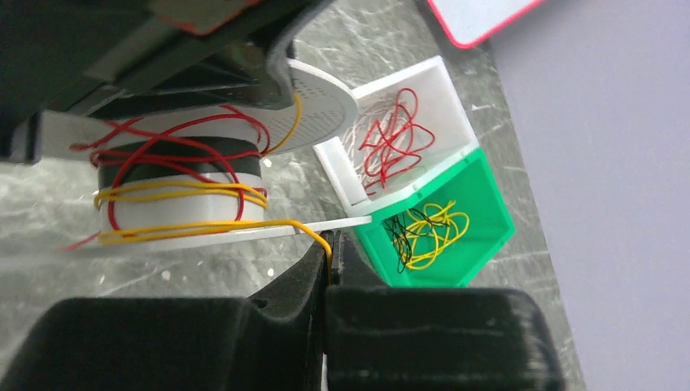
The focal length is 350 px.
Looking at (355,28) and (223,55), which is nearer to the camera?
(223,55)

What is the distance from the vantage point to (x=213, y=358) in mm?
32

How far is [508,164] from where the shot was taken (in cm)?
59.2

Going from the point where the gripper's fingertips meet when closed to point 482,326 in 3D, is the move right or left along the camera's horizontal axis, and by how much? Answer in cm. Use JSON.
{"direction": "right", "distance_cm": 1.8}

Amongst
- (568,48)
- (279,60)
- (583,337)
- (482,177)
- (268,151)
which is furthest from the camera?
(583,337)

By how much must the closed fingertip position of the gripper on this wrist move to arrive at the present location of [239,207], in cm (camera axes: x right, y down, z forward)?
(-4.9, -1.2, 2.3)

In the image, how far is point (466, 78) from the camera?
56.3cm

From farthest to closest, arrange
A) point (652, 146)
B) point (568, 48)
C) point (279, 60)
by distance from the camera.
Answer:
point (568, 48)
point (652, 146)
point (279, 60)

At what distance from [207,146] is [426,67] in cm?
31.0

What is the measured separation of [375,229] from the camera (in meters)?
0.38

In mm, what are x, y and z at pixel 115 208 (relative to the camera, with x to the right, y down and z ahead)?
(-107, 6, 159)

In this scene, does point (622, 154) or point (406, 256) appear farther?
point (622, 154)

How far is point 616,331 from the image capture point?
56.8 cm

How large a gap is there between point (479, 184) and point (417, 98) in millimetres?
133

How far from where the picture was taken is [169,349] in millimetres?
32

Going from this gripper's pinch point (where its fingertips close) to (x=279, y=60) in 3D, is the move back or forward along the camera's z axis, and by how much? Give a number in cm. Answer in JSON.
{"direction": "back", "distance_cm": 5.3}

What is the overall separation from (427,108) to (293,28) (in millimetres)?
406

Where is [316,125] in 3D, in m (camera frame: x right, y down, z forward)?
(-0.019, -0.038, 0.195)

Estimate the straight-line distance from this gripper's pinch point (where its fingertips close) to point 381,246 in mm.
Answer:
239

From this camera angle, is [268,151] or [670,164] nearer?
[268,151]

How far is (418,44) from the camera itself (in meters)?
0.52

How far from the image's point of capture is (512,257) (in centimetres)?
56.5

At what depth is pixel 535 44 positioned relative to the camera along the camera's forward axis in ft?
1.82

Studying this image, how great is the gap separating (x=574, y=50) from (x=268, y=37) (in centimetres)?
58.9

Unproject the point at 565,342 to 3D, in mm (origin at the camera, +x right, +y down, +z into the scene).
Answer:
(378, 262, 616)

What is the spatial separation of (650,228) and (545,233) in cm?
15.1

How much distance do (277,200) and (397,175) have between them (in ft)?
0.51
